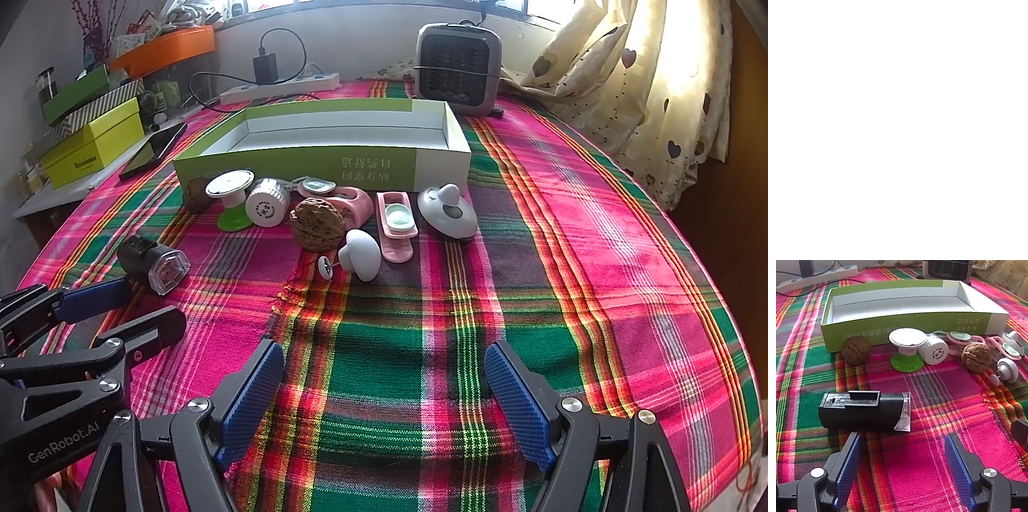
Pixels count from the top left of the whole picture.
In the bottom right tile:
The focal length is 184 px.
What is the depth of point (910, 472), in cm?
11.1
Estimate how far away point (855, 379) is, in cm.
16.6
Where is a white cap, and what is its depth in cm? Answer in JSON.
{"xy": [935, 352], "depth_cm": 16.9}
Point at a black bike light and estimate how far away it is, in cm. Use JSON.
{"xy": [865, 411], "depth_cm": 11.9}
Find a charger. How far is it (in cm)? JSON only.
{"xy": [806, 266], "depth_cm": 38.7}
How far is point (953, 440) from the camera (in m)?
0.101
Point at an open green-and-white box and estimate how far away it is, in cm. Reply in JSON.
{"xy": [913, 306], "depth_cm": 27.4}
